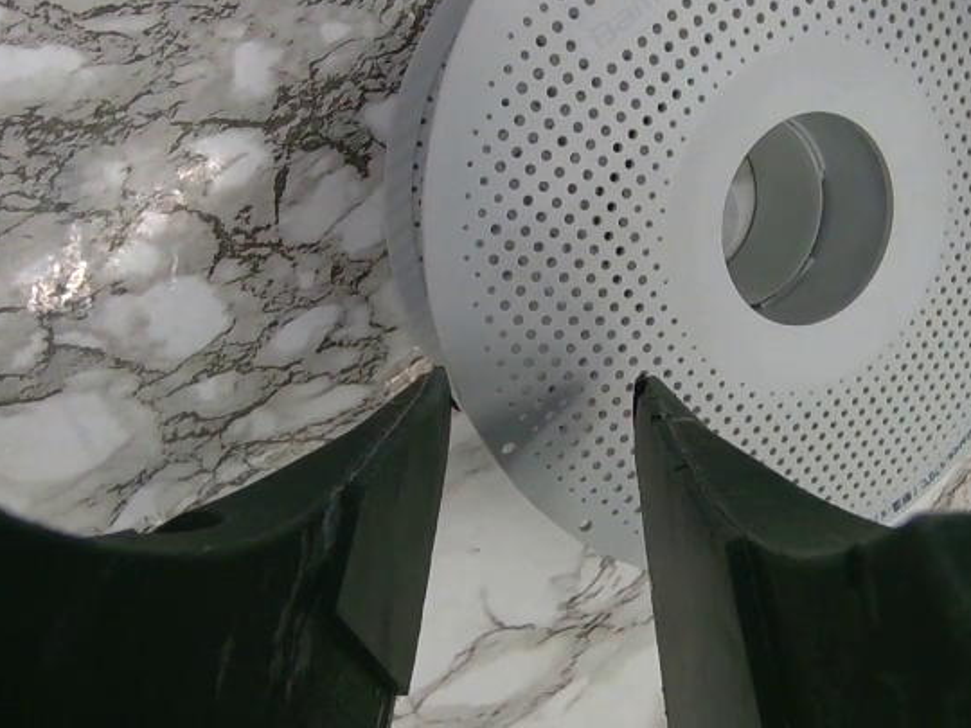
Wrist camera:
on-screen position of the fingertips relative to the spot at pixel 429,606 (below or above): Above.
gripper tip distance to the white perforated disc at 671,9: 9 centimeters.
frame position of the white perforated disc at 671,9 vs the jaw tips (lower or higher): Higher.
